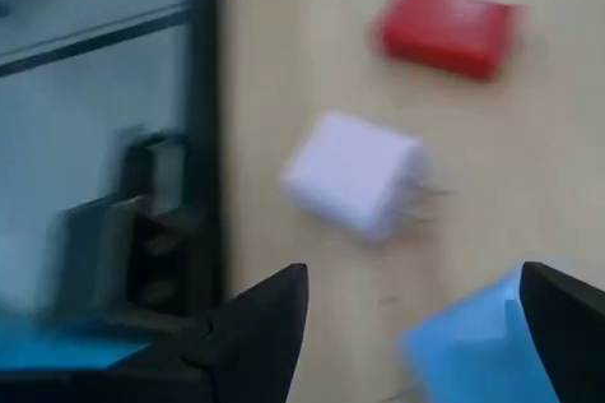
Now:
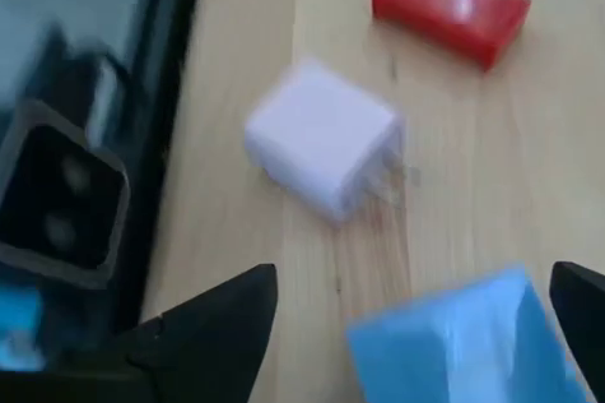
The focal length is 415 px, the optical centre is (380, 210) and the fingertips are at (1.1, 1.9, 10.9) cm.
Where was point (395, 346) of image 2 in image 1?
[444, 344]
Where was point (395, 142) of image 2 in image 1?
[414, 164]
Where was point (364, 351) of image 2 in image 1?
[419, 352]
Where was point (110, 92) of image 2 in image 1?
[175, 165]
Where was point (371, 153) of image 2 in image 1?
[394, 179]
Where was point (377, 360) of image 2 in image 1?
[431, 358]
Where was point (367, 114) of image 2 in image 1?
[386, 146]
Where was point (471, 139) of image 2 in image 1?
[484, 146]
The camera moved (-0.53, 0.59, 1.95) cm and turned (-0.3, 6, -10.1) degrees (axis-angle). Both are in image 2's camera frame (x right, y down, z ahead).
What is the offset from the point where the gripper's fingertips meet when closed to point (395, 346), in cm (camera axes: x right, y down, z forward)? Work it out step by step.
In image 1: (444, 344)
Lens distortion: small
Without the rotation = (444, 344) rotated by (0.3, -6, 10.1) degrees = (376, 346)
Parallax in x = 376 - 395 = -19 px
Pixels from centre = 376 - 380 = -4 px
Depth = (focal length * move right - pixels from centre * move ahead) / parallax = (415 * (-0.53) - (-4) * 1.95) / (-19) = (-219.95 - (-7.8)) / (-19) = -212.15 / (-19) = 11.2 cm
Right of the camera = (x - centre x) * depth / focal length = (395 - 380) * 11.2 / 415 = 0.4 cm
Down from the camera = (y - centre y) * depth / focal length = (346 - 210) * 11.2 / 415 = 3.7 cm
Offset = (right, down, depth) - fingertips = (0.4, 3.7, 11.2) - (1.1, 1.9, 10.9) = (-0.7, 1.8, 0.3) cm
Would closing now pinch that exact spot? no
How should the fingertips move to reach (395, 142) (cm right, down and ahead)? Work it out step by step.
In image 1: (414, 164)
Lens distortion: small
Without the rotation = (414, 164) rotated by (0.3, -6, 10.1) degrees = (378, 165)
Parallax in y = 165 - 142 = 23 px
Pixels from centre = 165 - 210 = -45 px
Depth = (focal length * move down - pixels from centre * move ahead) / parallax = (415 * 0.59 - (-45) * 1.95) / 23 = (244.85 - (-87.75)) / 23 = 332.6 / 23 = 14.5 cm
Right of the camera = (x - centre x) * depth / focal length = (395 - 380) * 14.5 / 415 = 0.5 cm
Down from the camera = (y - centre y) * depth / focal length = (142 - 210) * 14.5 / 415 = -2.4 cm
Offset = (right, down, depth) - fingertips = (0.5, -2.4, 14.5) - (1.1, 1.9, 10.9) = (-0.6, -4.3, 3.6) cm
Would closing now pinch that exact spot? no
